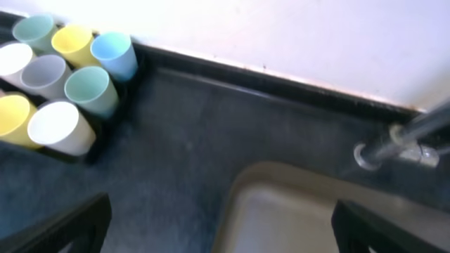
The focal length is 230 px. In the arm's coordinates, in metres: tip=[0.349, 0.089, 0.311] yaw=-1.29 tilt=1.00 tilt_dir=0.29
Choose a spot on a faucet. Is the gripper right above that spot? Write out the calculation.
Faucet: at (401, 141)
Where the gripper would land: (226, 240)
Error right in the image ≈ 0.260 m
Error up in the image ≈ 0.134 m
Image right, in the arm's axes = (cos(yaw), sin(yaw)) = (cos(-1.29), sin(-1.29)) = (0.277, -0.961)
Image up, in the arm's axes = (-sin(yaw), cos(yaw)) = (0.961, 0.277)
Move = error right * image right + error up * image up = 0.260 * (0.277, -0.961) + 0.134 * (0.961, 0.277) = (0.201, -0.213) m
Goal = tip + move = (0.349, 0.089) + (0.201, -0.213) = (0.550, -0.124) m
Distance to move = sqrt(0.201^2 + (-0.213)^2) = 0.293 m
Lined up (within 0.02 m)? 0.293 >= 0.02, so no
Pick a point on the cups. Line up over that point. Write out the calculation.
Cups: at (90, 87)
Where the gripper would land: (226, 240)
Error right in the image ≈ -0.254 m
Error up in the image ≈ 0.243 m
Image right, in the arm's axes = (cos(yaw), sin(yaw)) = (cos(-1.29), sin(-1.29)) = (0.277, -0.961)
Image up, in the arm's axes = (-sin(yaw), cos(yaw)) = (0.961, 0.277)
Move = error right * image right + error up * image up = -0.254 * (0.277, -0.961) + 0.243 * (0.961, 0.277) = (0.163, 0.311) m
Goal = tip + move = (0.349, 0.089) + (0.163, 0.311) = (0.512, 0.400) m
Distance to move = sqrt(0.163^2 + 0.311^2) = 0.351 m
Already lined up (within 0.02 m)? 0.351 >= 0.02, so no
